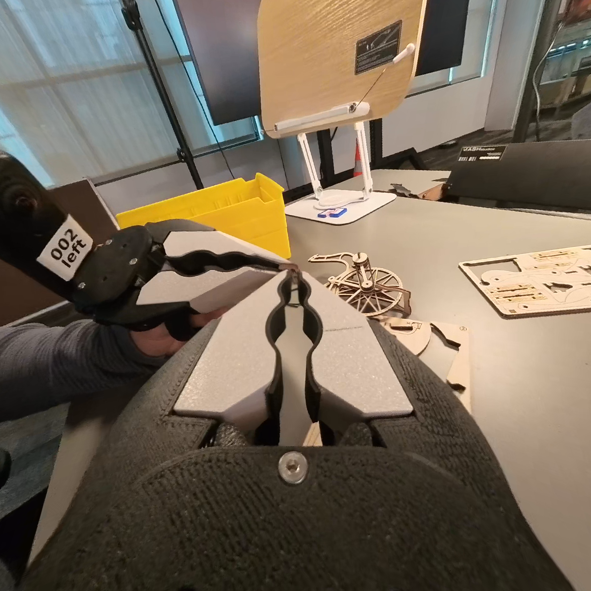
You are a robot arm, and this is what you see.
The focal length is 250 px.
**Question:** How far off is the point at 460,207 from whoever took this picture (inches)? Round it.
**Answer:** Maybe 16 in.

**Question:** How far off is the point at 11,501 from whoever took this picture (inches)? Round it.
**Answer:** Maybe 35 in.

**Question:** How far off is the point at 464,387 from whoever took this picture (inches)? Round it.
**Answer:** Maybe 7 in.

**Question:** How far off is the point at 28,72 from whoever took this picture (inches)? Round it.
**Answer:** Maybe 68 in.

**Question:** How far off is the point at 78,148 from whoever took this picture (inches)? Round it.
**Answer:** Maybe 78 in.

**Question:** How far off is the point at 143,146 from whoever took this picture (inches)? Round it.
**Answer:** Maybe 86 in.

